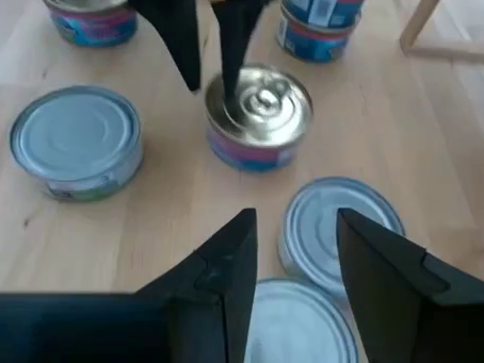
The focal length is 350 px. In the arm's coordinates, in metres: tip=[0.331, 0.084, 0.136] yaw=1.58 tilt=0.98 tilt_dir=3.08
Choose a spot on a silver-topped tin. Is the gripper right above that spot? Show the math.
Silver-topped tin: pixel (300, 331)
Where the gripper would land: (259, 312)
Offset right in the picture ≈ 0.024 m
Offset up in the picture ≈ -0.010 m
Picture right, in the arm's axes = (cos(yaw), sin(yaw)) = (cos(1.58), sin(1.58)) = (-0.009, 1.000)
Picture up, in the arm's axes = (-sin(yaw), cos(yaw)) = (-1.000, -0.009)
Move = offset right × picture right + offset up × picture up = 0.024 × (-0.009, 1.000) + (-0.010) × (-1.000, -0.009) = (0.010, 0.024) m
Target = tip + move = (0.331, 0.084) + (0.010, 0.024) = (0.341, 0.108) m
Distance to move = √(0.010² + 0.024²) = 0.026 m
Lined up (within 0.02 m)? 0.026 ≥ 0.02, so no
